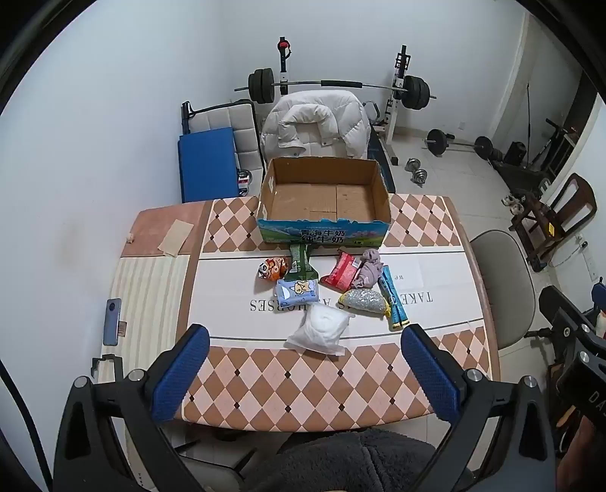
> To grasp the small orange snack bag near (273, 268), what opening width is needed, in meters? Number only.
0.071
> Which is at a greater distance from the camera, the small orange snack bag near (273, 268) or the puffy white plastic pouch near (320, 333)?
small orange snack bag
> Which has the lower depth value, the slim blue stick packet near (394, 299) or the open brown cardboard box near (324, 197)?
slim blue stick packet
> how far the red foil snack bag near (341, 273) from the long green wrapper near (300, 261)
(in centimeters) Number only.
10.2
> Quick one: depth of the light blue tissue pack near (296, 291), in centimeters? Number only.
53.6
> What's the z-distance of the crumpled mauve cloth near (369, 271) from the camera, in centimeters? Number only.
54.5
